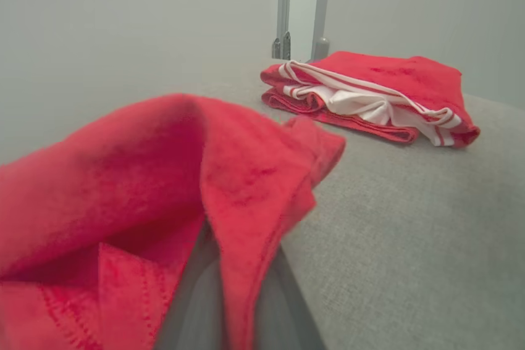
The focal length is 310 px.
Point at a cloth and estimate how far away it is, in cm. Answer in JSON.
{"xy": [391, 97], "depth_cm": 26.4}
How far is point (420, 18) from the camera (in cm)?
71.1
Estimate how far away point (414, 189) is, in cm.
22.4
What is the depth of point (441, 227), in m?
0.197
